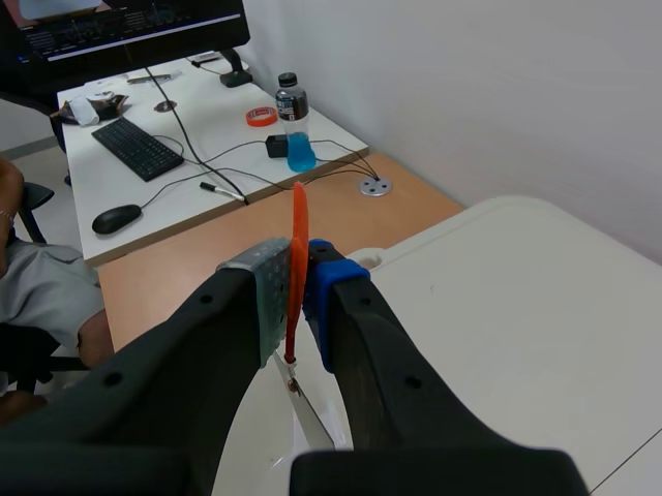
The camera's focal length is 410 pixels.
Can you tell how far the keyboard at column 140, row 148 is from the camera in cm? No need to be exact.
112 centimetres
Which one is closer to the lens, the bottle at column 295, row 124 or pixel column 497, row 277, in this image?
pixel column 497, row 277
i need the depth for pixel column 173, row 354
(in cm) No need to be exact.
7 centimetres
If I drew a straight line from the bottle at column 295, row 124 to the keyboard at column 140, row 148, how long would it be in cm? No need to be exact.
50 centimetres
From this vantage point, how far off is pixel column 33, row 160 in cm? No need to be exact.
265 centimetres
